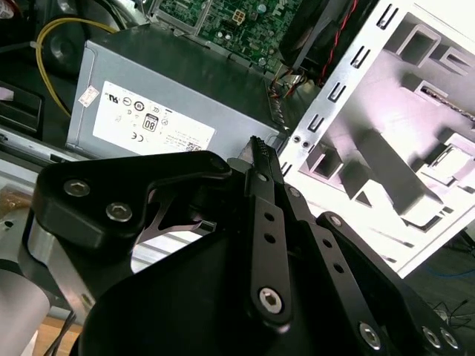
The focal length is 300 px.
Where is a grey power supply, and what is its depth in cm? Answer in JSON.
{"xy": [156, 93], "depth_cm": 19.1}
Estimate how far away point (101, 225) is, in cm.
7.0
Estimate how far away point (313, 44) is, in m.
0.172
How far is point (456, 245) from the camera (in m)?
1.585
